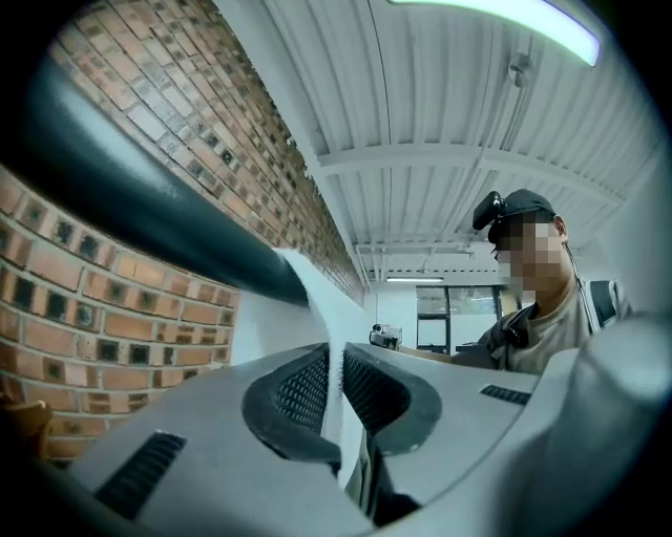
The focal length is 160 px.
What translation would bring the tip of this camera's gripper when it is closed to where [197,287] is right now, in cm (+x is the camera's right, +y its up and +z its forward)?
(-38.1, -0.4, 24.1)

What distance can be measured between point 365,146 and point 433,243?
5.742ft

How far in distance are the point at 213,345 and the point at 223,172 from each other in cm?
54.1

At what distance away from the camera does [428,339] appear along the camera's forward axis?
3.498 meters

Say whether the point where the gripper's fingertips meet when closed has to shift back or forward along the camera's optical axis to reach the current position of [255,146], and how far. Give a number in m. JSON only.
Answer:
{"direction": "forward", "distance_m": 0.405}

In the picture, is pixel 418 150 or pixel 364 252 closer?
pixel 418 150

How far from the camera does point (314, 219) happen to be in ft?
3.602

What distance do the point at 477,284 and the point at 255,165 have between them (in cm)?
518.5

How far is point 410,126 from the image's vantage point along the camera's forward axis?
0.949m

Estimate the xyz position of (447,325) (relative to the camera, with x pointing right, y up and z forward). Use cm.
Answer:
(291.8, -152.3, 346.2)

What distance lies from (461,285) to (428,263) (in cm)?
141.5

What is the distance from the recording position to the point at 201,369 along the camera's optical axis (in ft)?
1.055

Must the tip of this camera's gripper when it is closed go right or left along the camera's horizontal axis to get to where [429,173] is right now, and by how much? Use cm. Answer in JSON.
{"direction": "right", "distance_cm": 95.4}

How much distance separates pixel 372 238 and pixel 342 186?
1.142 metres

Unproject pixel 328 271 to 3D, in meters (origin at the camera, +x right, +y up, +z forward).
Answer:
(-0.060, -0.036, 1.385)

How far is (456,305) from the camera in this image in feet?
11.695

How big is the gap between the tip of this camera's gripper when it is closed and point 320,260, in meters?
1.119

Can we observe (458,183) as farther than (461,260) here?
No

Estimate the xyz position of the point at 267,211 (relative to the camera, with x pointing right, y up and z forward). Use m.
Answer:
(-0.289, 0.238, 0.626)

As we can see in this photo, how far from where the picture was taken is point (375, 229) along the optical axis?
2.380 metres

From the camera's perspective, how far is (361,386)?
8.2 centimetres

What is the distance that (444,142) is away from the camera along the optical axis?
3.208 ft

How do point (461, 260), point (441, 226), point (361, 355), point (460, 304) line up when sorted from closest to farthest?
point (361, 355) → point (441, 226) → point (461, 260) → point (460, 304)

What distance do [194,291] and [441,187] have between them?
2.129 metres

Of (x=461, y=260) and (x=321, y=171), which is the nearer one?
(x=321, y=171)

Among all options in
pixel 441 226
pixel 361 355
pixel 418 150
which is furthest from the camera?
pixel 441 226

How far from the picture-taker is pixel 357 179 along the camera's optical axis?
5.122ft
